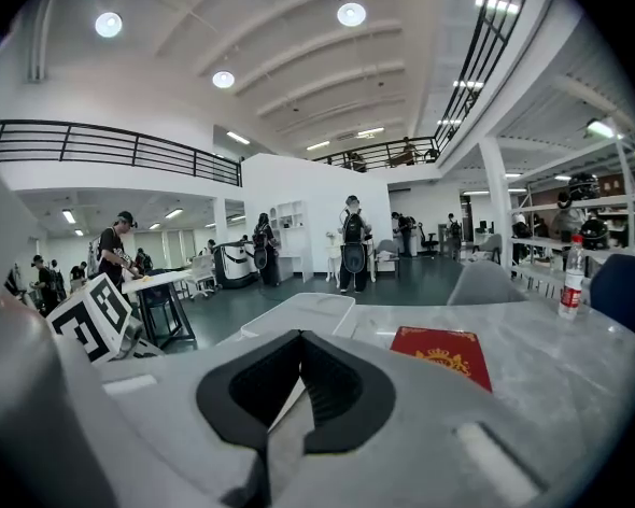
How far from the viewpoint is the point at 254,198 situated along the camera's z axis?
4307 mm

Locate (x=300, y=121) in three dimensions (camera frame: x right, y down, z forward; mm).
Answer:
(-592, -5472, 5539)

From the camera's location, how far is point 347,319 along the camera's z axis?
1.220 ft

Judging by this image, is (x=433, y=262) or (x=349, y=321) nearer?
(x=349, y=321)

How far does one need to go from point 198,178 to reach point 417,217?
6486 mm

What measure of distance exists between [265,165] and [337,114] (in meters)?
4.240

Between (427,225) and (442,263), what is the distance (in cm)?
165.8

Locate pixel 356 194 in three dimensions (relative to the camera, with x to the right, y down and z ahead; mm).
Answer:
(864, -1292, 3383)

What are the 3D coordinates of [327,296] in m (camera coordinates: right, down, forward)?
(0.032, 0.129, 0.484)

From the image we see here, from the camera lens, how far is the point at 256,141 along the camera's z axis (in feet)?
17.420

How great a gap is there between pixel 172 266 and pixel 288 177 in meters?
6.807

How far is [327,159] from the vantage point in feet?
17.503

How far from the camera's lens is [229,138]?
17.282 ft

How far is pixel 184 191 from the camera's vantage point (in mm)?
2887

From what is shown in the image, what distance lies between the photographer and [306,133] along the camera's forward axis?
6.583 meters

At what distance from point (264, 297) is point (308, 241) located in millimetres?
1669

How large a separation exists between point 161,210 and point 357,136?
8.240 metres

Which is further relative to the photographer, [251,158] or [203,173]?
[251,158]

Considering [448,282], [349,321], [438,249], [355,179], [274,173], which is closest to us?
[349,321]

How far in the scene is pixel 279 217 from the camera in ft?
12.898

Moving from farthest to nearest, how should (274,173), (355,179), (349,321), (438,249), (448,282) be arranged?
(438,249) > (274,173) > (355,179) > (448,282) > (349,321)

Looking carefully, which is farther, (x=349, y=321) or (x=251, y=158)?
(x=251, y=158)

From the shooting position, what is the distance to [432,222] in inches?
188.84
